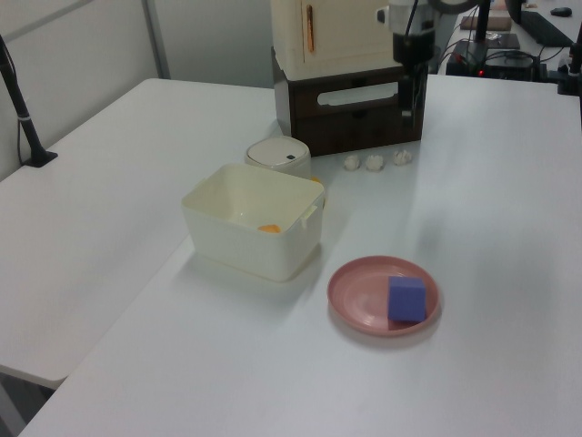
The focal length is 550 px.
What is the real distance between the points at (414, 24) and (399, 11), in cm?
3.3
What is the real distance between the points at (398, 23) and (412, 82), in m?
0.103
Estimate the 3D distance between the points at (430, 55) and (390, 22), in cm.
9.3
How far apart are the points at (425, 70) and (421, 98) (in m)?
0.080
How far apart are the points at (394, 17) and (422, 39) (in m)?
0.062
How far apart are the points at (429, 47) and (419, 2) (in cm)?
8.6
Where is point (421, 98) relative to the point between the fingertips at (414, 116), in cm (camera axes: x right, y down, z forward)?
1.9, -3.8, 2.0
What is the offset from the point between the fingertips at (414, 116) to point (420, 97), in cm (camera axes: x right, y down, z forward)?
1.7, -4.0, 1.9
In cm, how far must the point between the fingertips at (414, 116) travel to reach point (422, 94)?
5.2
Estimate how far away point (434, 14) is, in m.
0.950
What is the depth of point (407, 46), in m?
0.980
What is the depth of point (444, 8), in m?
0.844
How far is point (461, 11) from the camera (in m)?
0.842
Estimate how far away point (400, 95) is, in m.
0.999
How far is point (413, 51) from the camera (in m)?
0.982
